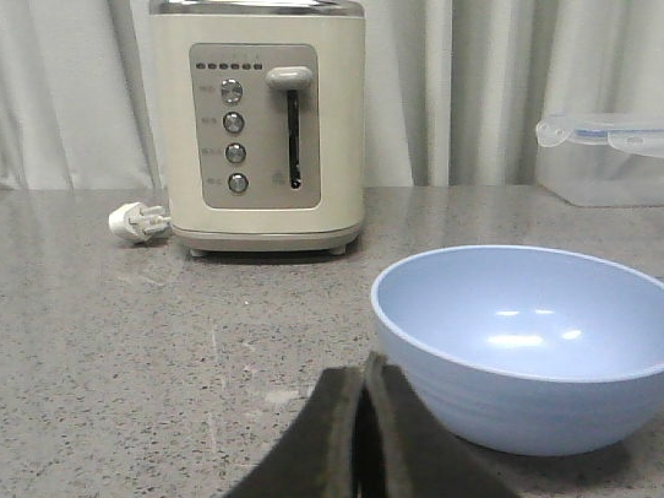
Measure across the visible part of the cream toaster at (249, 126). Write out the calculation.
True span ≈ 13.9 cm
Opposite edges: (163, 126), (363, 126)
Span in the image = 363 - 163 = 200 px
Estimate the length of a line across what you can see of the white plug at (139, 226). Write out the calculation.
True span ≈ 3.2 cm
Opposite edges: (139, 203), (139, 242)
Span in the image = 242 - 203 = 39 px
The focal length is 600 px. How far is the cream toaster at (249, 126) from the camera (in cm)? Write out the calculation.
Distance = focal length · true span / span in the image = 600 · 13.9 / 200 = 41.7 cm
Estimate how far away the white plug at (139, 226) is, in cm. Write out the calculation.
Distance = focal length · true span / span in the image = 600 · 3.2 / 39 = 49.2 cm
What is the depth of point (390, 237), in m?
0.52
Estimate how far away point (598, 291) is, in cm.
30.0
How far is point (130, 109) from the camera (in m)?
0.65
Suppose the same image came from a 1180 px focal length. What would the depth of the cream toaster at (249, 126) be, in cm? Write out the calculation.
Distance = focal length · true span / span in the image = 1180 · 13.9 / 200 = 82.0 cm
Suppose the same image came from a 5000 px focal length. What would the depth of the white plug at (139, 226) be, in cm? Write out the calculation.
Distance = focal length · true span / span in the image = 5000 · 3.2 / 39 = 410.3 cm
